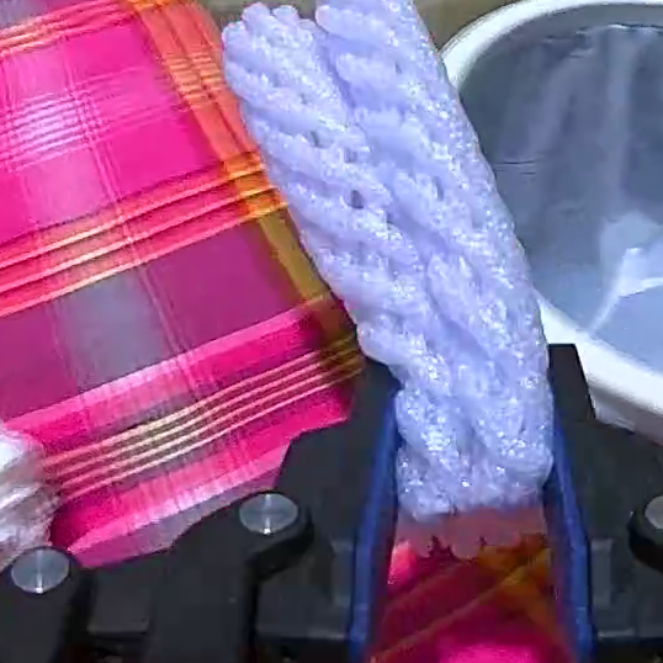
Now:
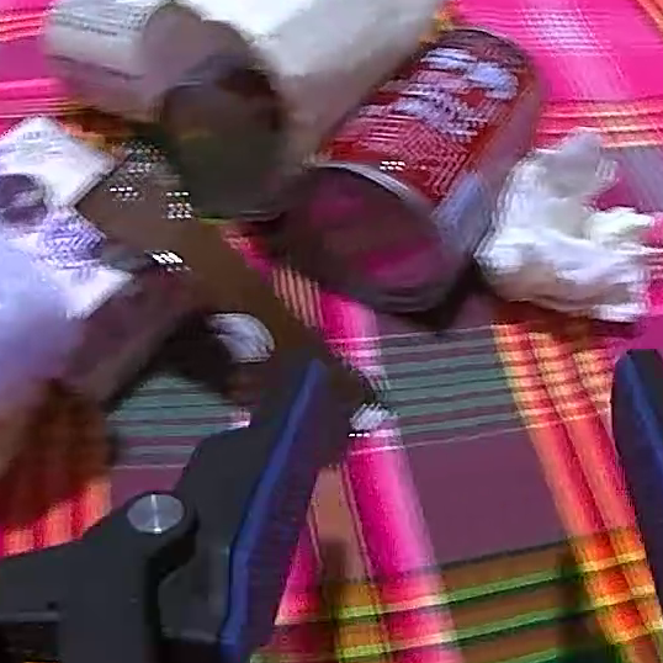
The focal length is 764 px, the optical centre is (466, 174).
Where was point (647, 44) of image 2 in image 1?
[152, 110]
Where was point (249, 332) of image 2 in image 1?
out of view
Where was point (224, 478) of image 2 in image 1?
on the gripper
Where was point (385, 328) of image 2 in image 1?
out of view
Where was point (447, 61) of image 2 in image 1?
out of view
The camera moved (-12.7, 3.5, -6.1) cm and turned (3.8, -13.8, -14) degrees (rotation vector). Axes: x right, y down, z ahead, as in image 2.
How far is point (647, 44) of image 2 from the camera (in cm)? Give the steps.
Match in image 1: (152, 110)
Lens distortion: too large to triangulate
Depth by eye ≈ 34.6 cm
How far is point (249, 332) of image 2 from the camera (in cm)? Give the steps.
Match in image 1: out of view, so can't triangulate
Depth by eye ≈ 16.5 cm
